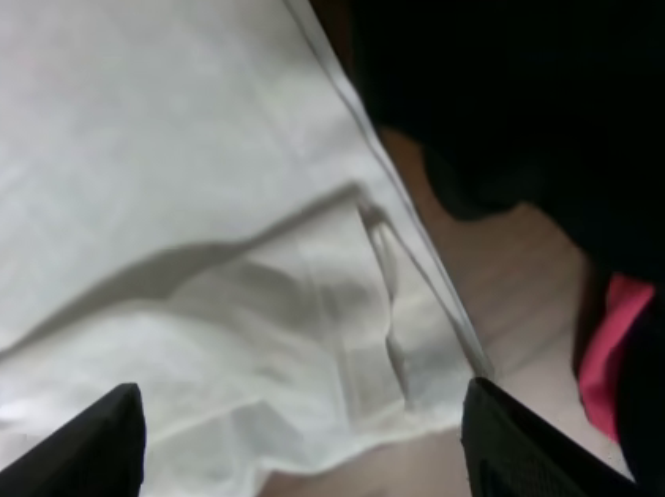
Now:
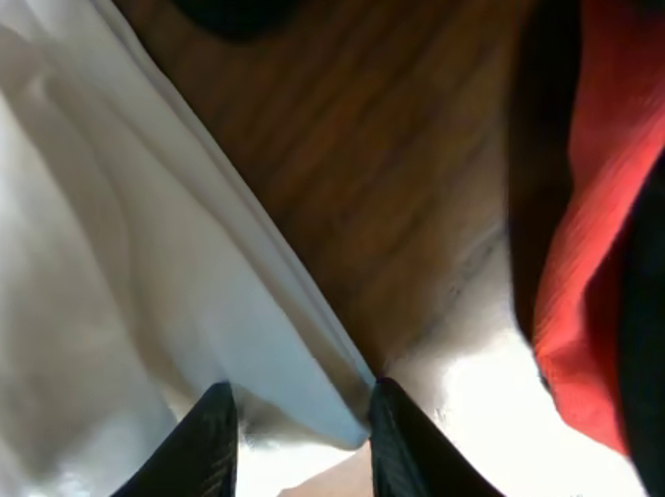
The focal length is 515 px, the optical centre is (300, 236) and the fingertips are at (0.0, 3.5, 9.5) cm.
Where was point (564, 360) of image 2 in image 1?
[592, 391]
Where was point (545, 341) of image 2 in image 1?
[584, 380]
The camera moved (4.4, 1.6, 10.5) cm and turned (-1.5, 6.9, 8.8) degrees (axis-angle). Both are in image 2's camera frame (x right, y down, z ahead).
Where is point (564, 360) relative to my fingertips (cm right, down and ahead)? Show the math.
Match in image 1: (592, 391)
Lens distortion: small, but there's too little parallax to triangulate reliably
Depth ≈ 8.4 cm
Right of the camera = (x - centre x) * depth / focal length = (564 - 300) * 8.4 / 515 = 4.3 cm
Down from the camera = (y - centre y) * depth / focal length = (360 - 236) * 8.4 / 515 = 2.0 cm
Offset = (right, down, depth) - fingertips = (4.3, 2.0, 8.4) - (0.0, 3.5, 9.5) = (4.3, -1.5, -1.1) cm
Between the fingers? maybe
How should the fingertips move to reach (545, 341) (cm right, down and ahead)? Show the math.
Match in image 1: (584, 380)
Lens distortion: small, but there's too little parallax to triangulate reliably
Depth ≈ 8.4 cm
Right of the camera = (x - centre x) * depth / focal length = (545 - 300) * 8.4 / 515 = 4.0 cm
Down from the camera = (y - centre y) * depth / focal length = (341 - 236) * 8.4 / 515 = 1.7 cm
Offset = (right, down, depth) - fingertips = (4.0, 1.7, 8.4) - (0.0, 3.5, 9.5) = (4.0, -1.8, -1.1) cm
Between the fingers? no
